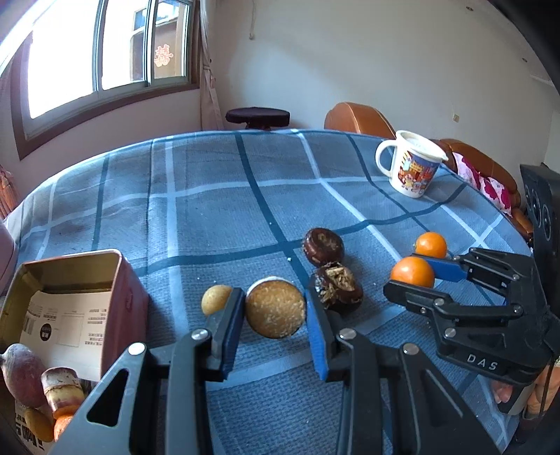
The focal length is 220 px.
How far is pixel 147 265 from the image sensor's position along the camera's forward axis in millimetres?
168

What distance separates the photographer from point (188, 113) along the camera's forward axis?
166.8 cm

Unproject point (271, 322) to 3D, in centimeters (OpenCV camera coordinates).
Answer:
(-0.1, 4.3, 10.6)

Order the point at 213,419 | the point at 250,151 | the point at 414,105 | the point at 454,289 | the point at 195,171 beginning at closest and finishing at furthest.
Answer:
the point at 213,419, the point at 454,289, the point at 195,171, the point at 250,151, the point at 414,105

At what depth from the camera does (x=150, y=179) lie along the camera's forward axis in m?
0.237

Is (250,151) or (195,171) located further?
(250,151)

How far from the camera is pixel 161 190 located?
233 mm

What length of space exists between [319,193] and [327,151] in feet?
0.318

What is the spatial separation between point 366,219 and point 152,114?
5.489ft

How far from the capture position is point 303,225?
228 mm

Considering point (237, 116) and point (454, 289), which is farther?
point (237, 116)

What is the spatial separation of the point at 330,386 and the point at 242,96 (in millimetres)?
2533

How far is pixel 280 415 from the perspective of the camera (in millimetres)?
94

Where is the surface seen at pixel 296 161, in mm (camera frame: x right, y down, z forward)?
(35, -117, 304)

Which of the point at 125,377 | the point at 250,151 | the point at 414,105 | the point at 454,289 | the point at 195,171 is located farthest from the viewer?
the point at 414,105

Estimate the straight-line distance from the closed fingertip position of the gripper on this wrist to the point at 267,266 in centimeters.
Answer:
5.5

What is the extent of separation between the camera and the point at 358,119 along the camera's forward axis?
105.0 centimetres

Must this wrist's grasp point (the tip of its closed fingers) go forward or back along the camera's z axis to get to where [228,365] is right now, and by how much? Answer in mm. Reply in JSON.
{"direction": "back", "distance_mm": 58}

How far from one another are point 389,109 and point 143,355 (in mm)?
2617

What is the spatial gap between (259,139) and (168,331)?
0.922 feet

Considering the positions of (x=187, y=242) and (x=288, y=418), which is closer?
(x=288, y=418)

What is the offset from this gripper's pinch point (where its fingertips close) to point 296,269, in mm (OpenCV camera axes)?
(20, -9, 53)

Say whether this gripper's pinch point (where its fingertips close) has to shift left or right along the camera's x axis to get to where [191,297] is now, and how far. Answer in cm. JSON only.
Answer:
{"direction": "left", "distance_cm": 6.2}

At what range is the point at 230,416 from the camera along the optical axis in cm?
9.1

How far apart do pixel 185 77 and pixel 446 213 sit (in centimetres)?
224.7

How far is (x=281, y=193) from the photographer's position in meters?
0.265

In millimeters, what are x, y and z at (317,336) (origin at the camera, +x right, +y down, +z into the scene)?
(18, 40, 81)
